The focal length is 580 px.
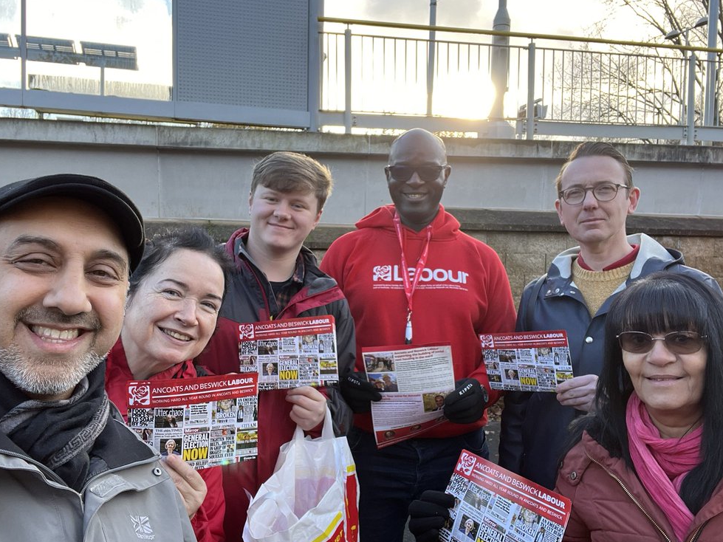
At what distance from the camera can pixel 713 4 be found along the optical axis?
1388cm

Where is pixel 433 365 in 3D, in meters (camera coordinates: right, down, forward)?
(0.32, 0.43, 2.66)

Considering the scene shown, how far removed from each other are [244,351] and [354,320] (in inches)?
28.8

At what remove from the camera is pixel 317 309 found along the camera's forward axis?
2.58 m

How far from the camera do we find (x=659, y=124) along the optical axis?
9.05 meters

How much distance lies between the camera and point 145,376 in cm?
198

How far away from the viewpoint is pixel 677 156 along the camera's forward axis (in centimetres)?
852

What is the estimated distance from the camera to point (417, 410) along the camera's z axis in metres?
2.71

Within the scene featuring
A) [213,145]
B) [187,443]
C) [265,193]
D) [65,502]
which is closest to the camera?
[65,502]

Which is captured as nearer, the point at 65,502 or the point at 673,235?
the point at 65,502

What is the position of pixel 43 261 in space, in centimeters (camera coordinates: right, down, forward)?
(-73, -2, 133)

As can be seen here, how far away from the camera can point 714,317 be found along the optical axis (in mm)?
1862

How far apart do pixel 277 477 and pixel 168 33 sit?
6.82 m

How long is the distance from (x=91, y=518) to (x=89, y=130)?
21.4 feet

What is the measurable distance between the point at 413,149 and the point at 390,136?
15.5 ft

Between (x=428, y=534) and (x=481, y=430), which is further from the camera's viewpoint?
(x=481, y=430)

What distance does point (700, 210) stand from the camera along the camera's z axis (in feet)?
28.5

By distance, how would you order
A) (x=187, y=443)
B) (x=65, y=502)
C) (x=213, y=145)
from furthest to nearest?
(x=213, y=145) → (x=187, y=443) → (x=65, y=502)

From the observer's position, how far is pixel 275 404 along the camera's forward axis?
94.5 inches

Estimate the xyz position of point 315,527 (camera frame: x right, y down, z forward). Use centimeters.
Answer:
(-16, 90, 204)

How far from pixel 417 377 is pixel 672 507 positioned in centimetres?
113

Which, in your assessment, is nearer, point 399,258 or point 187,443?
point 187,443

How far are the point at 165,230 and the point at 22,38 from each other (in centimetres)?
628
